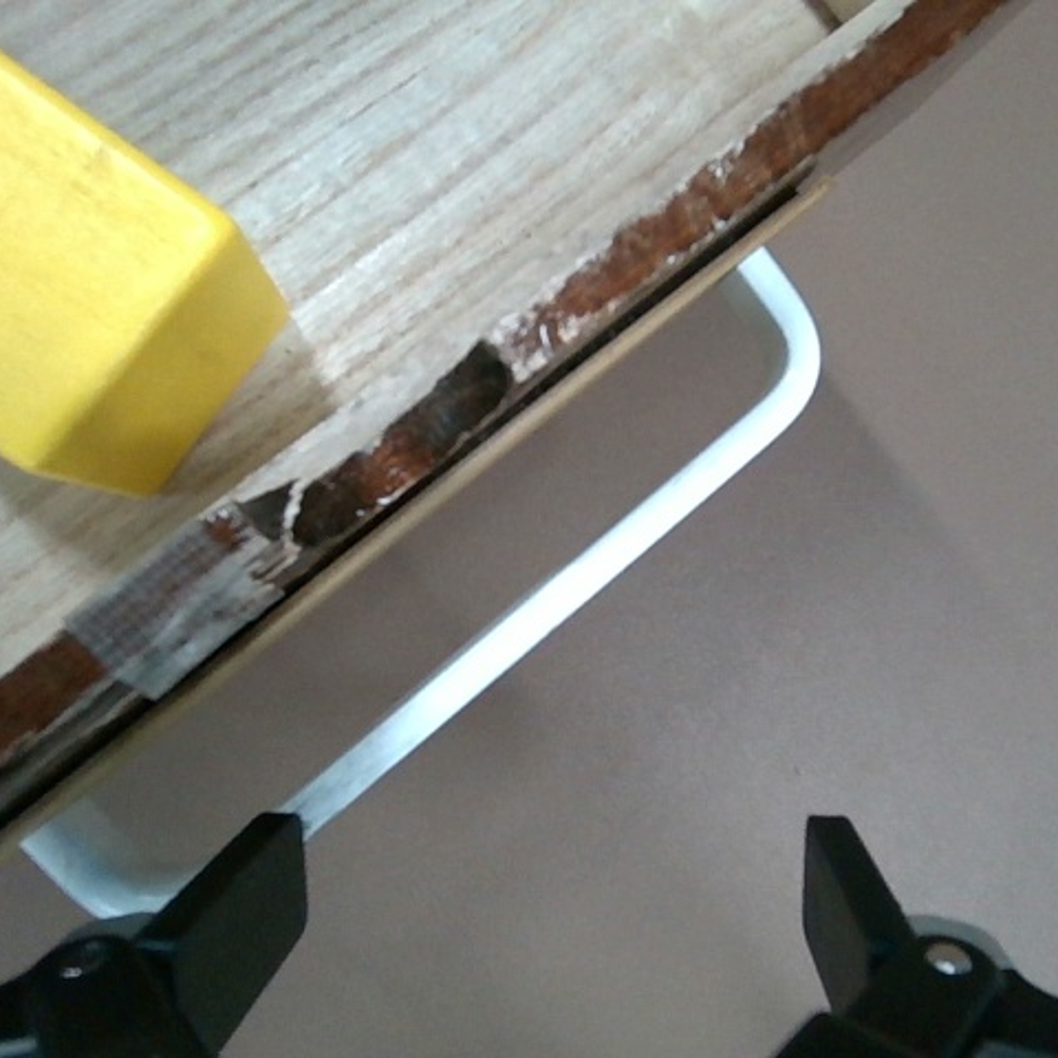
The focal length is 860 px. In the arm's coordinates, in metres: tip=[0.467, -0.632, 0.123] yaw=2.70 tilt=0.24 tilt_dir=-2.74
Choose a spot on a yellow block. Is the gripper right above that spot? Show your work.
Yellow block: pixel (84, 309)
Spot straight below the gripper: (519, 752)
Error right in the image ~ -0.071 m
Error up in the image ~ 0.092 m
Image right, in the arm's axes = (cos(yaw), sin(yaw)) = (cos(2.70), sin(2.70)) = (-0.904, 0.427)
Image up, in the arm's axes = (-sin(yaw), cos(yaw)) = (-0.427, -0.904)
Move = error right * image right + error up * image up = -0.071 * (-0.904, 0.427) + 0.092 * (-0.427, -0.904) = (0.025, -0.113) m
Target = tip + move = (0.467, -0.632) + (0.025, -0.113) = (0.492, -0.745) m
Length of the move = sqrt(0.025**2 + (-0.113)**2) = 0.116 m
Lined up (within 0.02 m)? 0.116 >= 0.02, so no
